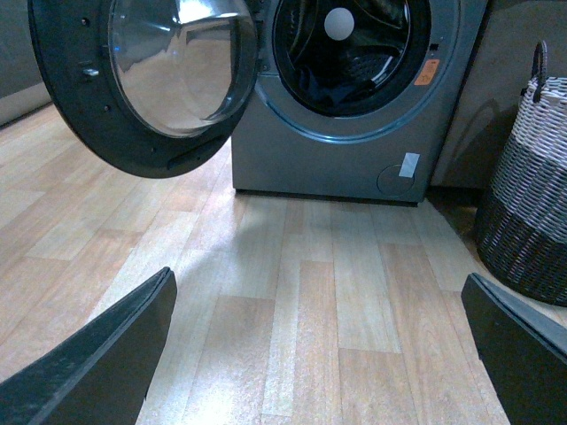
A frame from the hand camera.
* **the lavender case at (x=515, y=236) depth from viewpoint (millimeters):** No lavender case in view
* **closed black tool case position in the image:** Not in frame
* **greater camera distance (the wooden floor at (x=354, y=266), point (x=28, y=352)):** wooden floor at (x=354, y=266)
